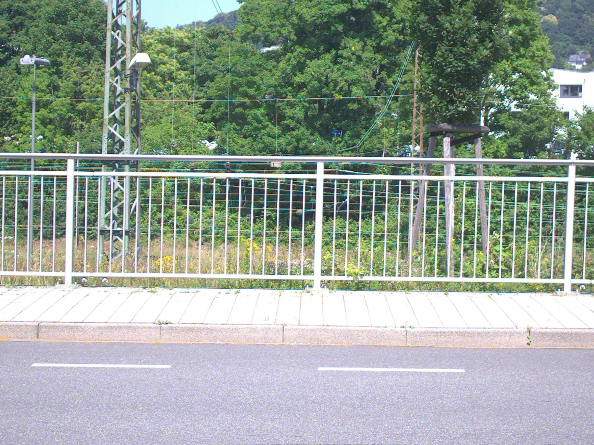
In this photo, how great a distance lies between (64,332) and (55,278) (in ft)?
6.89

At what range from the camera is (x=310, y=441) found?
6.23 meters

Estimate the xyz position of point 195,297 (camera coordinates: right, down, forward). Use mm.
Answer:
(-907, 668, 11373)

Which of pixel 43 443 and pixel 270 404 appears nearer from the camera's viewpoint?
pixel 43 443

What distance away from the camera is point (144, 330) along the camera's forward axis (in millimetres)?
10366

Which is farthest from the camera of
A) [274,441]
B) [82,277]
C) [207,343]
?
[82,277]

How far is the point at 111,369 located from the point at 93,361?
1.11 feet

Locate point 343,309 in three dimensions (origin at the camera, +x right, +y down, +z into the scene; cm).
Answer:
(40, 74, 1080)

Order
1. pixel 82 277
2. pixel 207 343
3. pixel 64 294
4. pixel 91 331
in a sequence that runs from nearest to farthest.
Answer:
pixel 207 343, pixel 91 331, pixel 64 294, pixel 82 277

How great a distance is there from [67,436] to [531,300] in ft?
20.1

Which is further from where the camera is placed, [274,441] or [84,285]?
[84,285]

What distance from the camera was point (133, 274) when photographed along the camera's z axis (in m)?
13.2

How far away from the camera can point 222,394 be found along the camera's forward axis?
7.54 m

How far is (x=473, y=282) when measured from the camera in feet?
43.5

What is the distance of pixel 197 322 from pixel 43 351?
1.57 meters

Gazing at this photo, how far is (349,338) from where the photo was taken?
33.7 ft

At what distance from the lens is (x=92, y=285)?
39.5ft

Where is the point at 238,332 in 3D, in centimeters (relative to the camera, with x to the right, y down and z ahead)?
(-47, 89, 1035)

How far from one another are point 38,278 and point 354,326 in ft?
12.2

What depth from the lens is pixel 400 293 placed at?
11.8m

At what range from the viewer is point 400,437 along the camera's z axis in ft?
21.1

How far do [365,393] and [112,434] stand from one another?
1.84 metres

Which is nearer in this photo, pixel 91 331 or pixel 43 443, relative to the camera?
pixel 43 443
